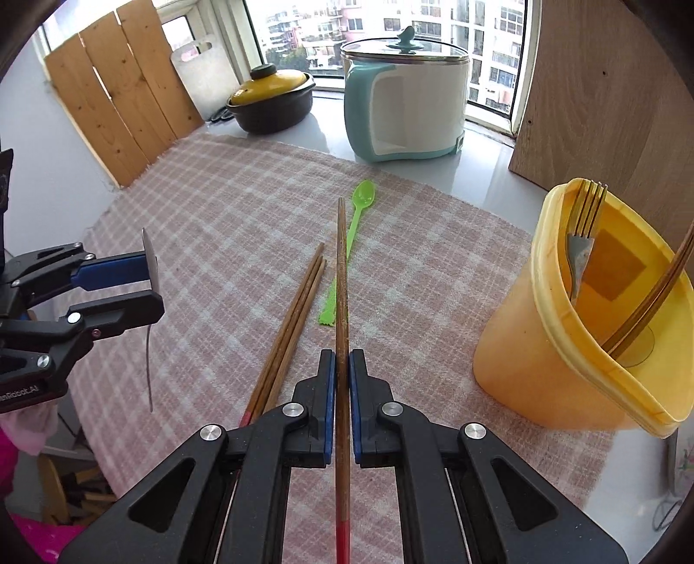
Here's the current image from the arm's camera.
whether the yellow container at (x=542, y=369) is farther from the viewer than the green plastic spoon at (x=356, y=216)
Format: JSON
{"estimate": false}
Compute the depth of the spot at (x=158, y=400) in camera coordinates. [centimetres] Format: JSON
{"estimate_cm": 21.0}
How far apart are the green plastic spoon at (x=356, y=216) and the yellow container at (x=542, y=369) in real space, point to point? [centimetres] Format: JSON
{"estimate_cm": 22.4}
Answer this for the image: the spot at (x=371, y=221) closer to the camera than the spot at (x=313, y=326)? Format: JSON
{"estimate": false}
